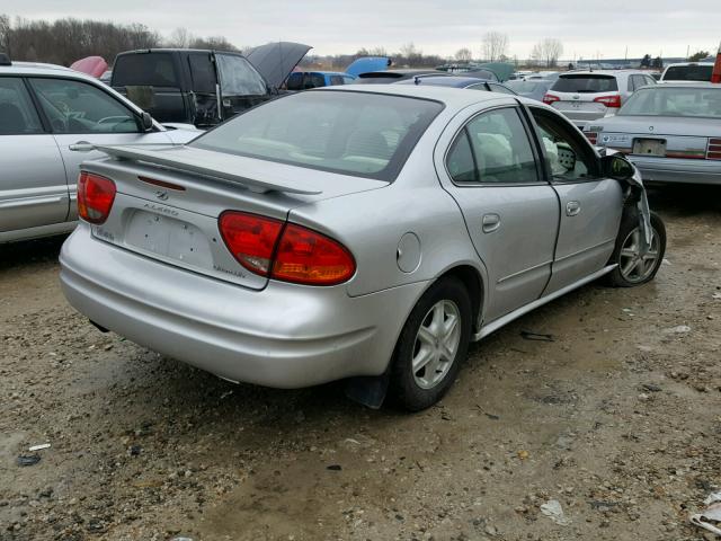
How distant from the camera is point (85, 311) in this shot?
3248mm

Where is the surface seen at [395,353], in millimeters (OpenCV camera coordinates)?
(158, 368, 3068)

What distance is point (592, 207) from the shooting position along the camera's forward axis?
14.6ft

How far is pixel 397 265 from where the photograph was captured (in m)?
2.89

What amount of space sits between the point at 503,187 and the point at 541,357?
1.13 m

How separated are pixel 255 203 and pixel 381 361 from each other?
861mm

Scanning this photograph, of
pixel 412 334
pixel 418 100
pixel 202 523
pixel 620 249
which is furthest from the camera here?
pixel 620 249

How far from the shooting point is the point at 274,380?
105 inches

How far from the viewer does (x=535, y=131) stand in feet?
13.3

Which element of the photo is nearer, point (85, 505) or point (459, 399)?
point (85, 505)

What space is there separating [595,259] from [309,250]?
2754mm

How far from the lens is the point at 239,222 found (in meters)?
2.72

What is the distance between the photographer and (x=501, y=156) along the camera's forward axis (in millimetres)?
3775

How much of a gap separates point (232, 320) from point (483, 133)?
178 cm

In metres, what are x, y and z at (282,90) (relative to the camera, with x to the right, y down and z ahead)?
(-1.44, -3.30, 12.71)

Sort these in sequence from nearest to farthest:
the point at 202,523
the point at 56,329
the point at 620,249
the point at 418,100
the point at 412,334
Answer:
the point at 202,523
the point at 412,334
the point at 418,100
the point at 56,329
the point at 620,249

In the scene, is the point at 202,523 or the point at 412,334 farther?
the point at 412,334

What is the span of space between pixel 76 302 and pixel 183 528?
1.30m

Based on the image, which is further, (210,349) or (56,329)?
(56,329)

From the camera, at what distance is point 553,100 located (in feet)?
43.0

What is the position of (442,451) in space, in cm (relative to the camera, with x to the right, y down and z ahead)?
(36, 81, 308)

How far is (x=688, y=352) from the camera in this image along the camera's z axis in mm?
4250

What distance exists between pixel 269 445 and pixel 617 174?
10.1ft
